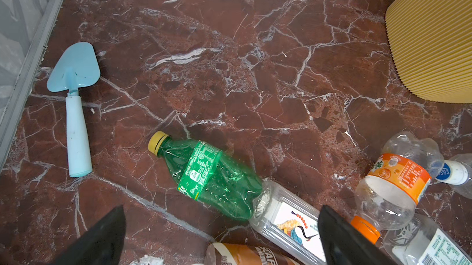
Question: Which way would you flick the blue trowel, left or right from the camera's view, to shrink its gap to the green bottle at <212, 178>?
Answer: Right.

Question: Suppose the blue trowel is dragged straight away from the green bottle at <212, 178>. Which way does it move in the camera's view, right or left?
Answer: Left.

